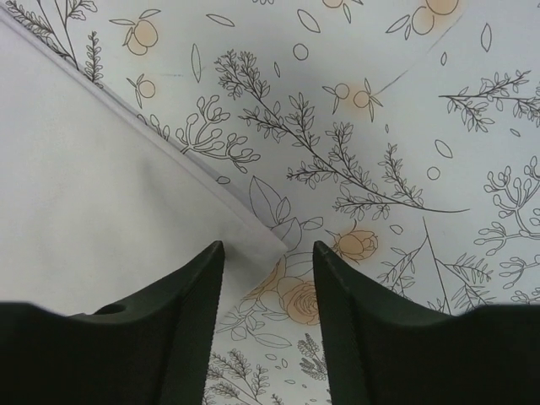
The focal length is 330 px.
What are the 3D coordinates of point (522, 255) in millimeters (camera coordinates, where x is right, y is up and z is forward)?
(127, -25, 164)

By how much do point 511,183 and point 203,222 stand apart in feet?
0.472

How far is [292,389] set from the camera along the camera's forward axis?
7.54 inches

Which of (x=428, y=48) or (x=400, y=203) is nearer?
(x=428, y=48)

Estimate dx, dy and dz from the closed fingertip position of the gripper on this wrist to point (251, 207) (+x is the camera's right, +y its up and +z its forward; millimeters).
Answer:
(-7, 18, 4)

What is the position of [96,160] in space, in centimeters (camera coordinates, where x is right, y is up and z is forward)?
(-7.6, 2.0, 14.4)

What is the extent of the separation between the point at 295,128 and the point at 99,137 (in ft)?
0.275

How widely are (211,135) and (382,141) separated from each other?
2.92 inches

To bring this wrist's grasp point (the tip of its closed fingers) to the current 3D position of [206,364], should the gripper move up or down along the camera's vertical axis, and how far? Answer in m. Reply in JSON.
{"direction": "down", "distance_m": 0.034}

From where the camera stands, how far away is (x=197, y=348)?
0.326 feet

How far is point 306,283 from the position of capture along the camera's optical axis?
0.549 ft

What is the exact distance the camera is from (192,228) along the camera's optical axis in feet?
0.512

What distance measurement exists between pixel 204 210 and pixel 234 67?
2.48 inches

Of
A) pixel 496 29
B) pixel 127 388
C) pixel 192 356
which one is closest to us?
pixel 127 388

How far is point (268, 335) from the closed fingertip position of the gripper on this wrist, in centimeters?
5.8

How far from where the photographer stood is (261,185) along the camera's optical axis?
0.491 feet

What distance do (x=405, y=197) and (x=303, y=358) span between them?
10.4 cm

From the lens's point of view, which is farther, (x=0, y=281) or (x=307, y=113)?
(x=0, y=281)

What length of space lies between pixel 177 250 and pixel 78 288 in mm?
56

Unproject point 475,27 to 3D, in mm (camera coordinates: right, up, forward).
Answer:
(81, 71, 130)

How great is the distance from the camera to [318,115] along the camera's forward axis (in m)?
0.140

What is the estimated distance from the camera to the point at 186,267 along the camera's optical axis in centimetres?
10.9

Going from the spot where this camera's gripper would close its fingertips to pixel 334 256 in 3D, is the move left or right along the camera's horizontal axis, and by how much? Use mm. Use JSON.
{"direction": "right", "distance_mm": 25}

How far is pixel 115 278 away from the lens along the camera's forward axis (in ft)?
0.539

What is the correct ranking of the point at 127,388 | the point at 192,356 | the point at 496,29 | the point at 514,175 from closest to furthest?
the point at 127,388 → the point at 192,356 → the point at 496,29 → the point at 514,175

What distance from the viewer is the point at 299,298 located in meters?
0.170
